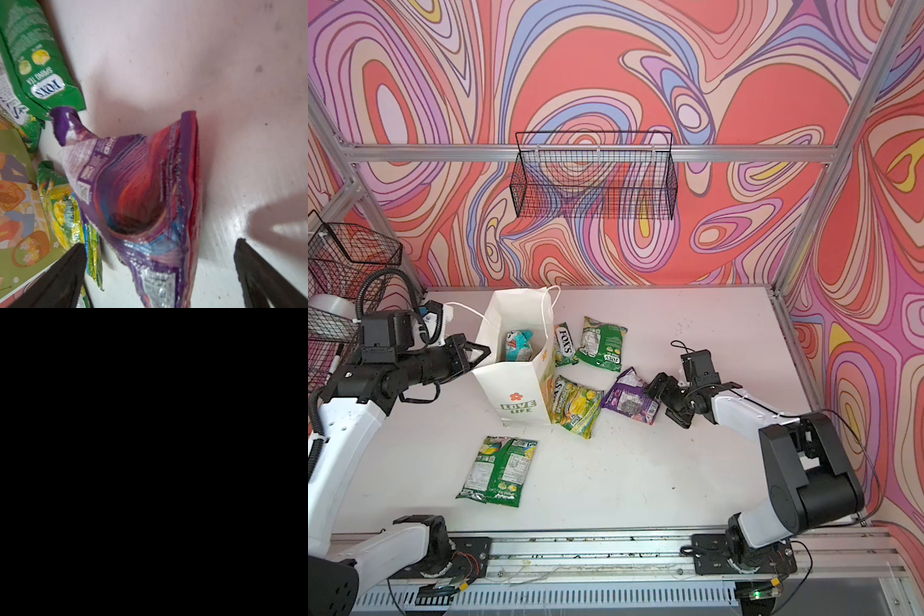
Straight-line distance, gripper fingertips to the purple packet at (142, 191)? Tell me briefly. Looks like 3.3 centimeters.
